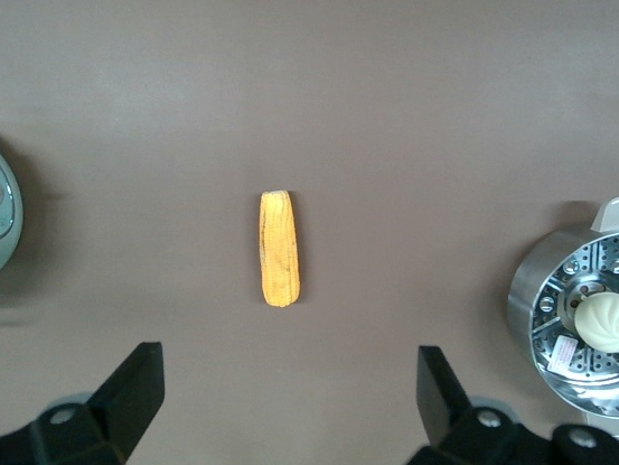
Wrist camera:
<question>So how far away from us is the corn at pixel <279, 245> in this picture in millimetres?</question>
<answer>about 564 millimeters</answer>
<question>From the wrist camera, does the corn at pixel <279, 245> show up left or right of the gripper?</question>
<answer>left</answer>
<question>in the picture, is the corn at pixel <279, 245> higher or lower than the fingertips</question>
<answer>higher</answer>
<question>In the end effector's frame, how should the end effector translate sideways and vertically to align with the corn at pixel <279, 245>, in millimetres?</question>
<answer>left: 42 millimeters, down: 49 millimeters</answer>
